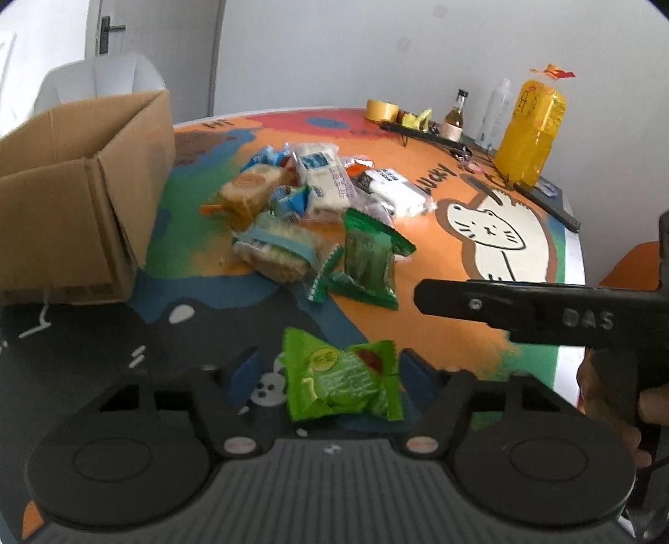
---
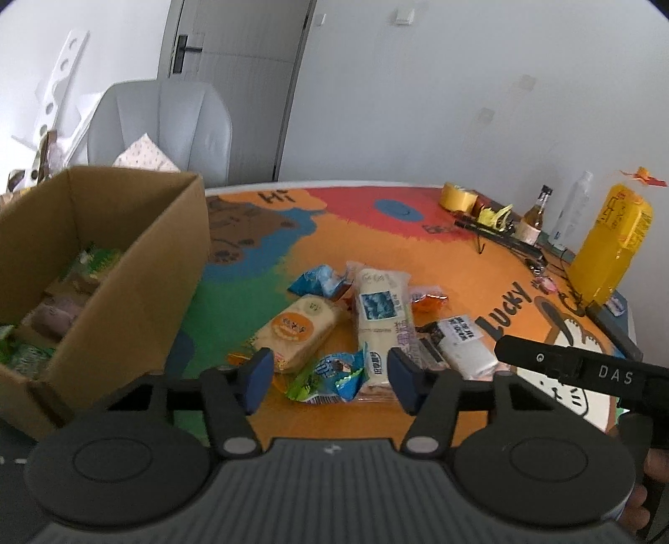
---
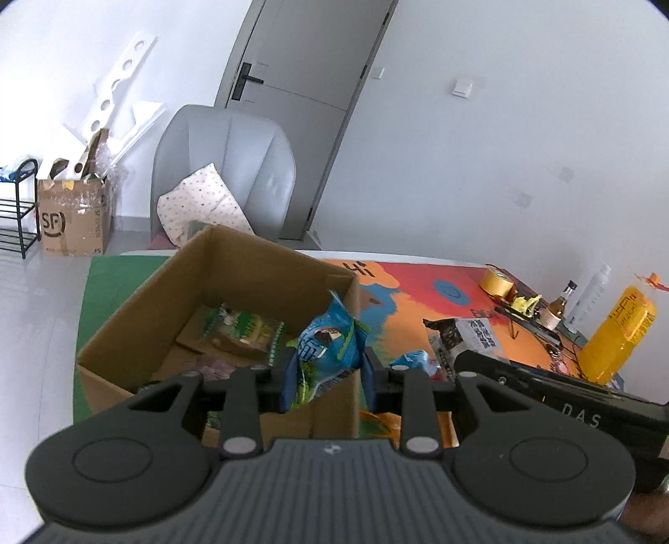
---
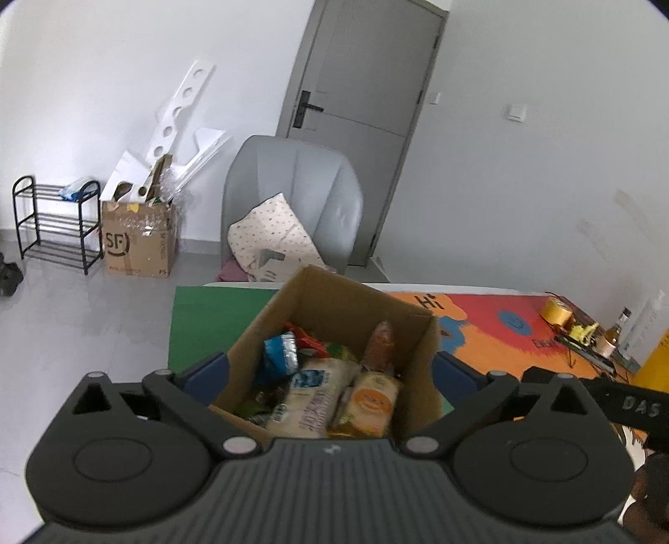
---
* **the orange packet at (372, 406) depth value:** 23.5 cm
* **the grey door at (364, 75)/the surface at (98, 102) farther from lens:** The grey door at (364, 75)
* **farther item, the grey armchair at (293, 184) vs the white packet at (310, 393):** The grey armchair
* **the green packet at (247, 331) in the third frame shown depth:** 28.7 cm
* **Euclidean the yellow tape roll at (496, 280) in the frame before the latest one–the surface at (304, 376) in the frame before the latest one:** 69.7 cm
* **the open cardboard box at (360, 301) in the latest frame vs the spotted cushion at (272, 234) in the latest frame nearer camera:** The open cardboard box
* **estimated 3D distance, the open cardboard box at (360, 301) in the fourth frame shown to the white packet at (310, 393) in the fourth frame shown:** 12.6 cm
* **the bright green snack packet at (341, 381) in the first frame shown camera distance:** 14.2 cm
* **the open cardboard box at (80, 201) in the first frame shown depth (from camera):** 11.3 cm
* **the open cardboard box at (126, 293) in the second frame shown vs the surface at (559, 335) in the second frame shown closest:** The open cardboard box at (126, 293) in the second frame shown
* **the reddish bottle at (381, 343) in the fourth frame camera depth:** 31.2 cm
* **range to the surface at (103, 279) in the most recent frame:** 139.5 cm
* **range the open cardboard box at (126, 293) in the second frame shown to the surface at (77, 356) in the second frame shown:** 4.4 cm
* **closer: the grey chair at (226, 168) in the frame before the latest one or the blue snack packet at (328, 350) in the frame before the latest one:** The blue snack packet
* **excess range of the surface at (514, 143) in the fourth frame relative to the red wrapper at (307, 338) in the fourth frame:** 86.6 cm
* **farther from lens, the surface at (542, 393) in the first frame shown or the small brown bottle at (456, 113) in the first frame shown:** The small brown bottle at (456, 113) in the first frame shown
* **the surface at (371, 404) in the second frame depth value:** 21.2 cm
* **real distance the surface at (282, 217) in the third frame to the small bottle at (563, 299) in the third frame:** 88.3 cm
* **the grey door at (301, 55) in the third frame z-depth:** 150.2 cm
